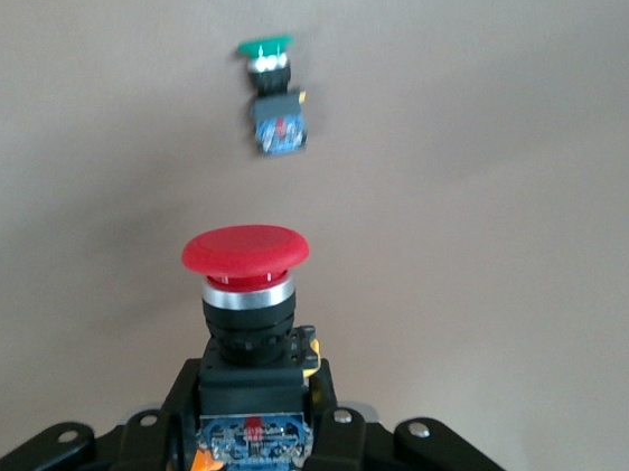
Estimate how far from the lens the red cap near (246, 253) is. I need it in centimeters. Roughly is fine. 13 cm
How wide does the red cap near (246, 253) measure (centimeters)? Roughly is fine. 4 cm
